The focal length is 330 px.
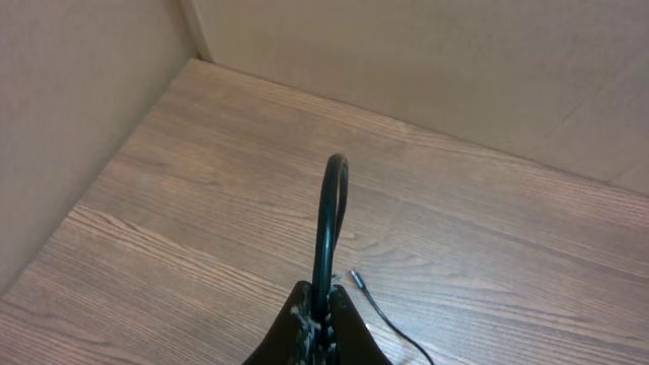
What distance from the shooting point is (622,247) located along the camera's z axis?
54.5 cm

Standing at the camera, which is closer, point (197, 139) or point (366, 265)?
point (366, 265)

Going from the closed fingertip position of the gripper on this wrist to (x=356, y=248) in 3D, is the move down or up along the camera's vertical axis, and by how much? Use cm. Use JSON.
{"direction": "down", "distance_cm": 7.4}

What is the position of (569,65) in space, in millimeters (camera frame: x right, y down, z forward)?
(336, -162, 449)

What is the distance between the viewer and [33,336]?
47.6 centimetres

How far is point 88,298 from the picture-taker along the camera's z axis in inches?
19.71

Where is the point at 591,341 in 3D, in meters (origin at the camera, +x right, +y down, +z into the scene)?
(0.392, 0.233, 0.480)

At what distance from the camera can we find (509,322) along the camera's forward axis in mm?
490

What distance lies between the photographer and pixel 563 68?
1.495 feet

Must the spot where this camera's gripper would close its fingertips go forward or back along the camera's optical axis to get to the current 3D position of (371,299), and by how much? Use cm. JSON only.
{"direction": "forward", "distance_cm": 40.8}

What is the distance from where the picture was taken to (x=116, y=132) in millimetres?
624

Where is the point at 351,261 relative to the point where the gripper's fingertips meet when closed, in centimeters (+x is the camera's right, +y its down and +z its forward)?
(4.3, 9.2, 43.6)

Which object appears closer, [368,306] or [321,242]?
[321,242]

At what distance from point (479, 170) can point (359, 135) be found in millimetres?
233

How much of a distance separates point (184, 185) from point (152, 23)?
321mm

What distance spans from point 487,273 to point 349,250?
223mm

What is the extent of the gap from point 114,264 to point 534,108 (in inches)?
28.42

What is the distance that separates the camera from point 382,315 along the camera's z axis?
1.614ft

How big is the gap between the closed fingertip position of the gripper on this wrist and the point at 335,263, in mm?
446

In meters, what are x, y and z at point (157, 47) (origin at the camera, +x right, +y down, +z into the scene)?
(-0.338, -0.274, 0.658)

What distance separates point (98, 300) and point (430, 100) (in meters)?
0.635

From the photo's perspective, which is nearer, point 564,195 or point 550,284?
point 550,284

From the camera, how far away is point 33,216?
519 mm

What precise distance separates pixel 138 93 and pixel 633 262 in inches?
36.71

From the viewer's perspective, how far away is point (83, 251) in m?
0.534

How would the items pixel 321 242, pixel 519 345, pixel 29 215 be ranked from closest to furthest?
pixel 321 242 → pixel 519 345 → pixel 29 215

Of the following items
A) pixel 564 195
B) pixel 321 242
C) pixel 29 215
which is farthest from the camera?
pixel 564 195
